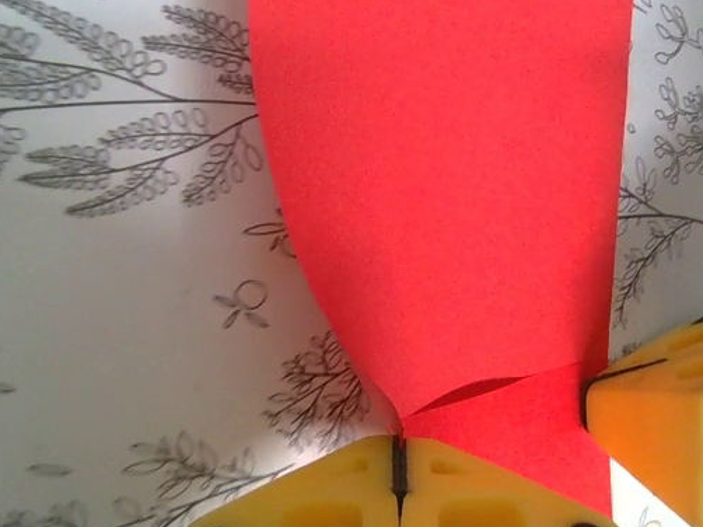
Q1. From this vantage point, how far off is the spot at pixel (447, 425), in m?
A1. 0.122 metres

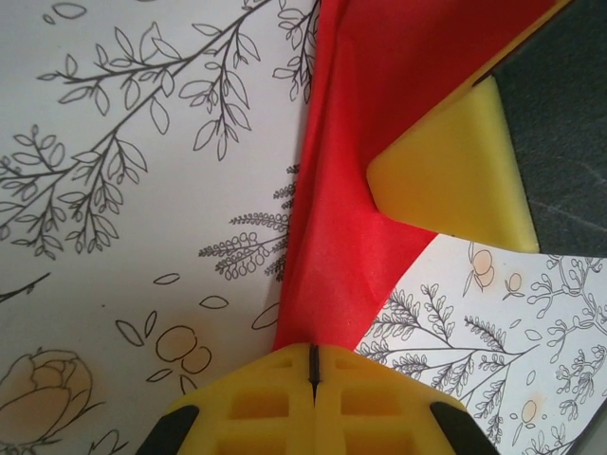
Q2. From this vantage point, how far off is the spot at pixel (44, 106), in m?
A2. 0.069 metres

